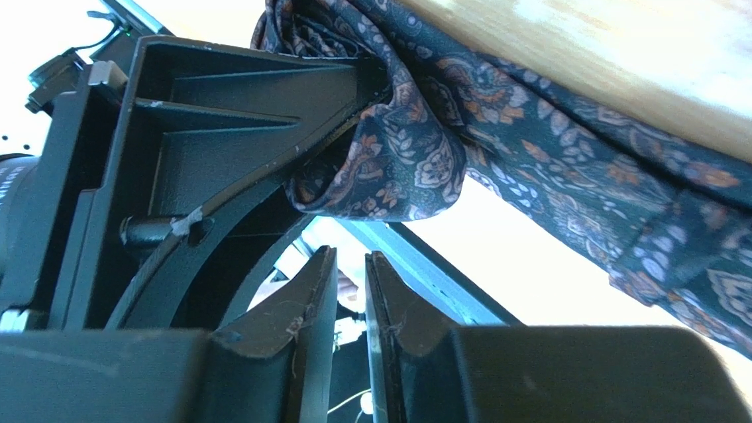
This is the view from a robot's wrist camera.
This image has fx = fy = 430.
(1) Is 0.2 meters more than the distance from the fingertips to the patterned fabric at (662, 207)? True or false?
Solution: true
